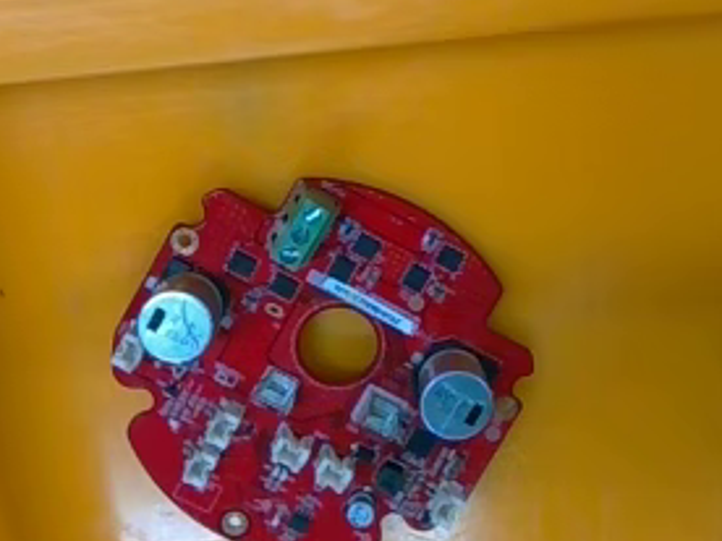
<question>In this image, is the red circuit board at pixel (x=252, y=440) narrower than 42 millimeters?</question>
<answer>nope</answer>
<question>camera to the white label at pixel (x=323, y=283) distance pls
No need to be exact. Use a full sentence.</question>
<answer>As far as I can tell, the white label at pixel (x=323, y=283) is 235 millimeters from the camera.</answer>
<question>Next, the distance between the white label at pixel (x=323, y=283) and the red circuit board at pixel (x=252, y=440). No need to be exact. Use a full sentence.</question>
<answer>Going straight from the white label at pixel (x=323, y=283) to the red circuit board at pixel (x=252, y=440) covers 41 millimeters.</answer>
